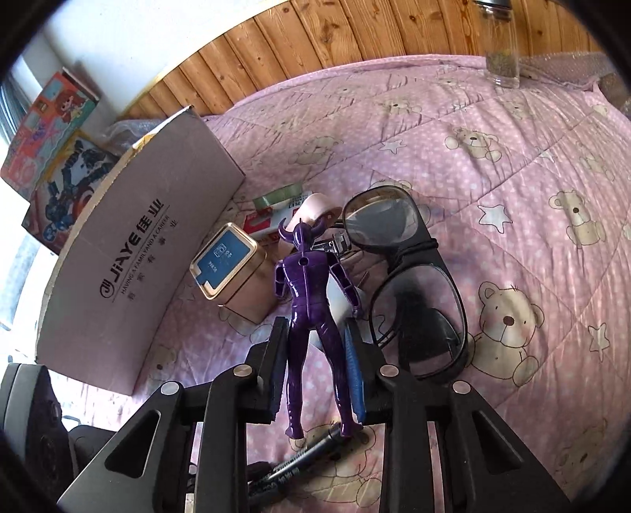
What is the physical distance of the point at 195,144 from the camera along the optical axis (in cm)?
21.3

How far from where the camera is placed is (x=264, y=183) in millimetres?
265

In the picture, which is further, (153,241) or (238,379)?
(153,241)

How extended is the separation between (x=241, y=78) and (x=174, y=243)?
0.503 meters

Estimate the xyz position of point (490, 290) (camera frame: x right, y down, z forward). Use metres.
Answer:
(0.109, 0.018, 0.119)

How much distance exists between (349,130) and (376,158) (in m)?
0.073

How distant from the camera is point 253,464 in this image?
10.8cm

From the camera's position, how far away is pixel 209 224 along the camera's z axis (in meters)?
0.257

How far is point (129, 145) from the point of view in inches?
25.33

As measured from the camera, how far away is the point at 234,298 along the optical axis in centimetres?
14.6

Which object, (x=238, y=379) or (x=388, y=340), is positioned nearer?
(x=238, y=379)

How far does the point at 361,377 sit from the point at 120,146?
1061 mm

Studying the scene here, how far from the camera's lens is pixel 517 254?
120mm

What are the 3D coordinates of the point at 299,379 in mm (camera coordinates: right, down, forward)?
(-6, 56, 106)

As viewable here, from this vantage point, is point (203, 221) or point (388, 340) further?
point (203, 221)

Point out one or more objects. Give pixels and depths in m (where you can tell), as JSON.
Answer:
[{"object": "cardboard box", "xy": [137, 256], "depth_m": 0.187}, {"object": "pen", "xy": [303, 458], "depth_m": 0.099}, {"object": "glass jar", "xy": [501, 51]}, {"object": "pink tape roll", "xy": [315, 209], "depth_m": 0.136}]

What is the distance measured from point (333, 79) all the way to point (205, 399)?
1.781 feet

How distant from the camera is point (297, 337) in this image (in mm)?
109
